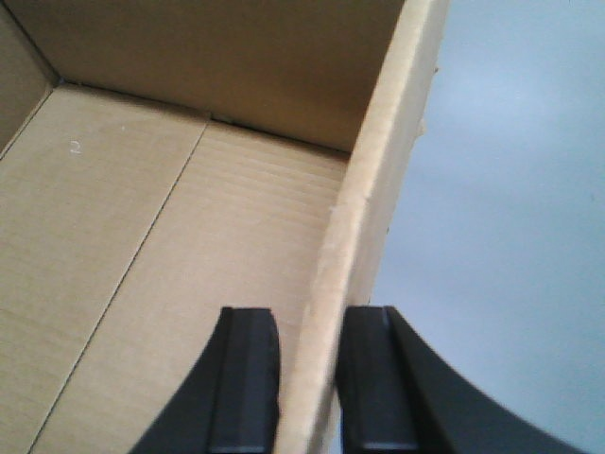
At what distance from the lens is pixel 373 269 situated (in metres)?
0.180

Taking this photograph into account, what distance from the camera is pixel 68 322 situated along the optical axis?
0.299m

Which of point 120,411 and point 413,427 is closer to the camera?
point 413,427

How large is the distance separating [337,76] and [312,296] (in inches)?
8.03

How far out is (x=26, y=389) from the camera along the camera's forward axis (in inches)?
11.07

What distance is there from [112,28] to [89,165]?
101mm

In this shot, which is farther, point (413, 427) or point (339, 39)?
point (339, 39)

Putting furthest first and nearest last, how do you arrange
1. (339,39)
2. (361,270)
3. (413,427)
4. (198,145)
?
(198,145)
(339,39)
(361,270)
(413,427)

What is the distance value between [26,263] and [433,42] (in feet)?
0.954

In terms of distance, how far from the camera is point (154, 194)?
0.337m

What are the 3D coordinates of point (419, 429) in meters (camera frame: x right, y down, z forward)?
(0.018, 0.034, 0.074)

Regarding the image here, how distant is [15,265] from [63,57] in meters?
0.161

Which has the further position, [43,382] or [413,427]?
[43,382]

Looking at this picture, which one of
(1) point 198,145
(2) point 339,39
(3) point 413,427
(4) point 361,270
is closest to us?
(3) point 413,427

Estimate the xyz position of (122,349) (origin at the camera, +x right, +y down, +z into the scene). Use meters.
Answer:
(-0.110, 0.085, 0.289)

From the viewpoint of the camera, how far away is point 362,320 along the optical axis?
101mm

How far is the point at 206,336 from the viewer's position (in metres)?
0.286

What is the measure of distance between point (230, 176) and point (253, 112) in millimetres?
50

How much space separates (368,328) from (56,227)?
294 millimetres

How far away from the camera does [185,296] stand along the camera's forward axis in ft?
0.994

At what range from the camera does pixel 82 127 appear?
14.64 inches

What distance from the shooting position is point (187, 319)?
0.295 meters

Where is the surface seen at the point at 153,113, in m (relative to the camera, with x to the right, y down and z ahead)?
(-0.117, -0.077, 0.371)
